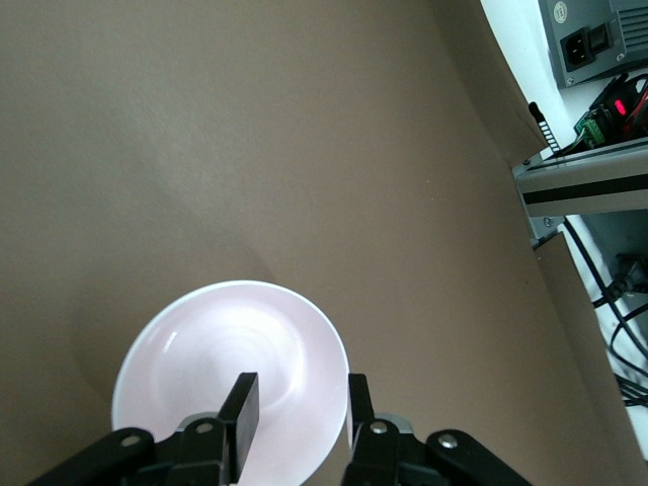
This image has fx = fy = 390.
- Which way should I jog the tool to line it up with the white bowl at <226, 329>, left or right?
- Left
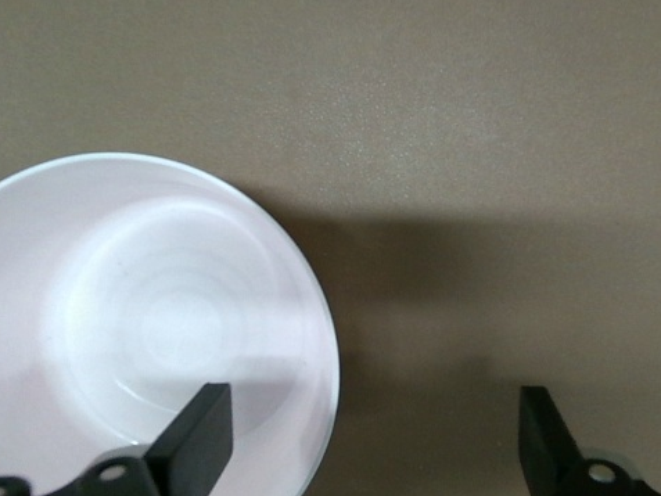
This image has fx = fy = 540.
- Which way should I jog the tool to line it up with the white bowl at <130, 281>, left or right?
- Left
